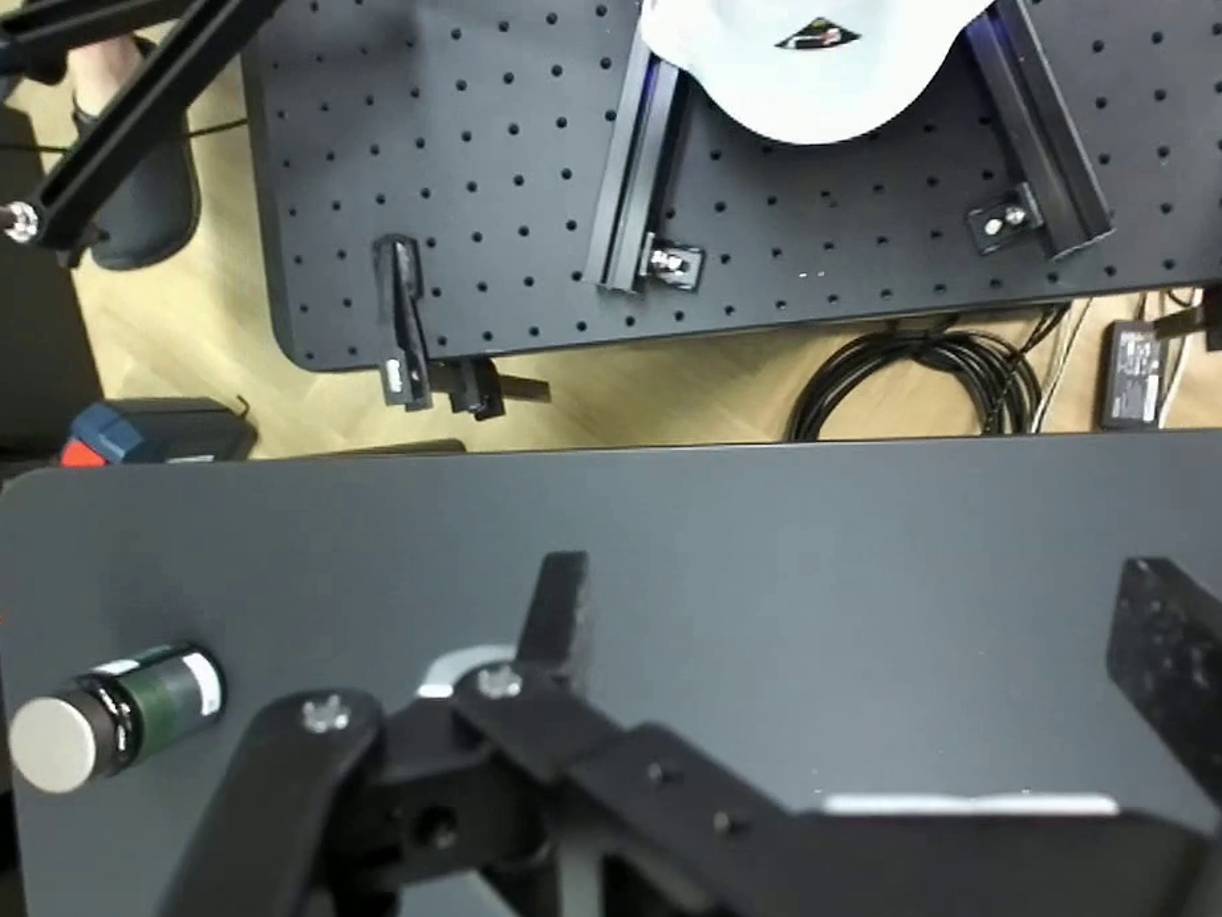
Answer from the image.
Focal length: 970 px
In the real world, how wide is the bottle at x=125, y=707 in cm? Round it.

About 6 centimetres across.

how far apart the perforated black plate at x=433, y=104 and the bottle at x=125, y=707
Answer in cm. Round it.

roughly 41 centimetres

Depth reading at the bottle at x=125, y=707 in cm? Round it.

It's 58 centimetres away.

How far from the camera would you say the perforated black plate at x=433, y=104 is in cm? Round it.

Close to 60 centimetres.

